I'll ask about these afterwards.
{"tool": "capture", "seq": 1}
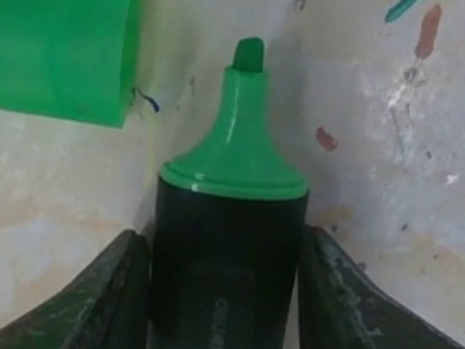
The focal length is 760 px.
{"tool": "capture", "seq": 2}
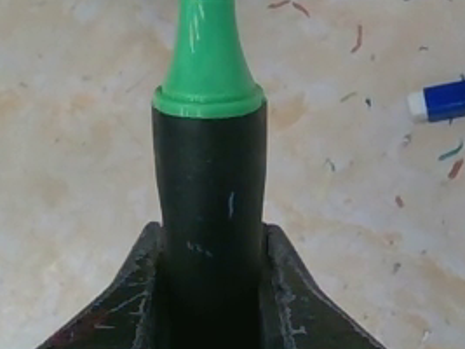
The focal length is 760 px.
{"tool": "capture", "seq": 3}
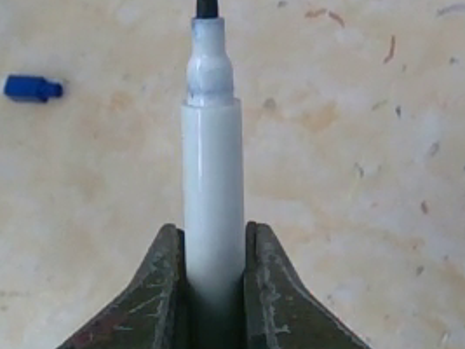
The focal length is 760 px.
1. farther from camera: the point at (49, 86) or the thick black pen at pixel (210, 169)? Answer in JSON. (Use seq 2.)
{"estimate": "point at (49, 86)"}
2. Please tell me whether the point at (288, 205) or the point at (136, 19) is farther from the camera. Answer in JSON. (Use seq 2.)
{"estimate": "point at (136, 19)"}
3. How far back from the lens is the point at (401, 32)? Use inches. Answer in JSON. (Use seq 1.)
{"estimate_in": 5}
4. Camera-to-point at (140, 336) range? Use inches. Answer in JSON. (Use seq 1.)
{"estimate_in": 4}
